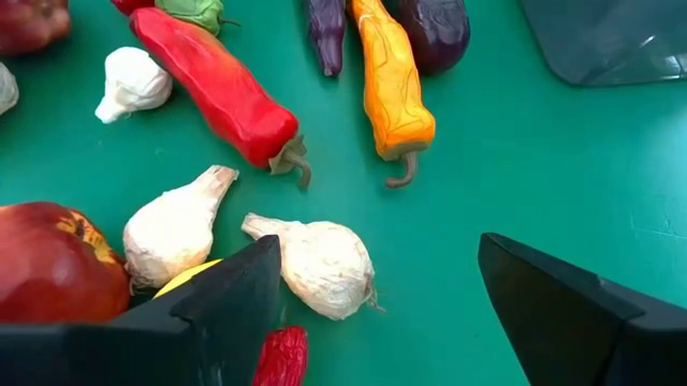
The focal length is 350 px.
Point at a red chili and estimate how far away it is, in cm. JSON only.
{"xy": [216, 86], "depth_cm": 18.7}
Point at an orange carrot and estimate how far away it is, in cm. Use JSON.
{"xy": [392, 90], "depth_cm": 20.0}
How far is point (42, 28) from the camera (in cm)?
19.1
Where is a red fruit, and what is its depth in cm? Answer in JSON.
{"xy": [54, 269], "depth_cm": 11.5}
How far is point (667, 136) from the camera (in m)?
0.256
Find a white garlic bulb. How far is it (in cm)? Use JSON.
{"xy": [317, 263], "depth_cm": 15.3}
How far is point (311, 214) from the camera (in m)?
0.199
